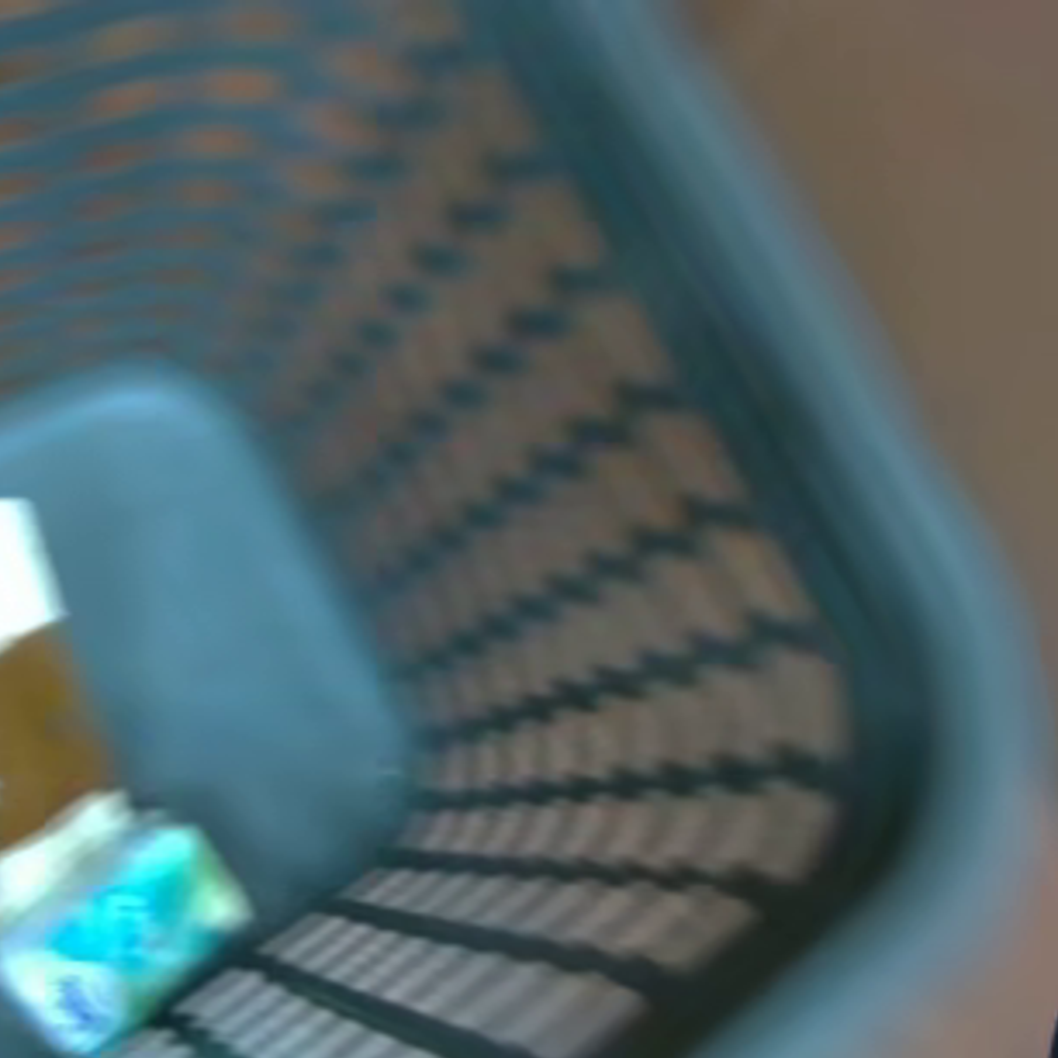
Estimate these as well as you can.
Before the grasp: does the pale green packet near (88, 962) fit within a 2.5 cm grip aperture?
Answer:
No
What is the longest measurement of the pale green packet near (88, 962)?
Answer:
About 7.9 cm
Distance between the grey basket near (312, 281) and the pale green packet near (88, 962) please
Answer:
About 24.0 cm
